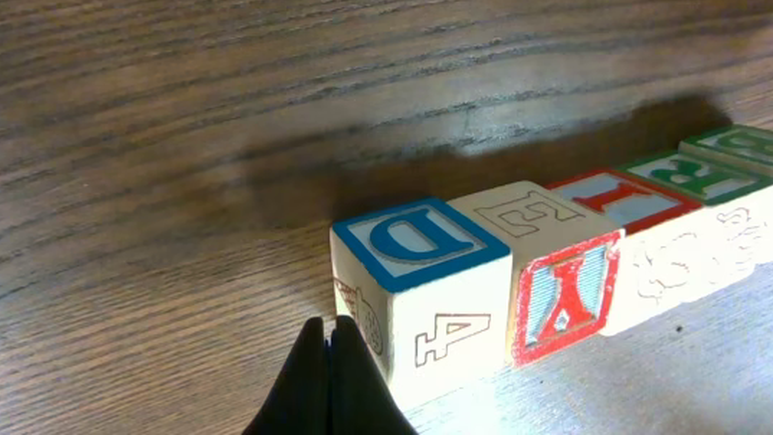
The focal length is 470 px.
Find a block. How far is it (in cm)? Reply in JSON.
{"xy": [560, 238], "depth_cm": 10.1}
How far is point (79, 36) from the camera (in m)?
0.078
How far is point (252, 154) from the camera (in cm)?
9.7
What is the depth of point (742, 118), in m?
0.159
